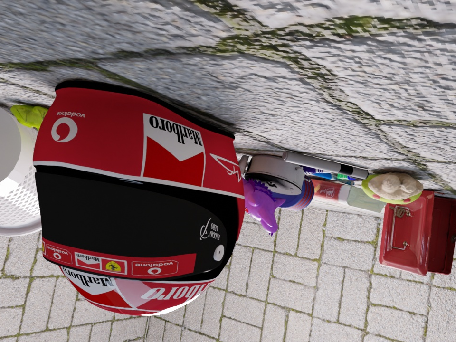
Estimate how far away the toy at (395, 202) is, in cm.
64.8
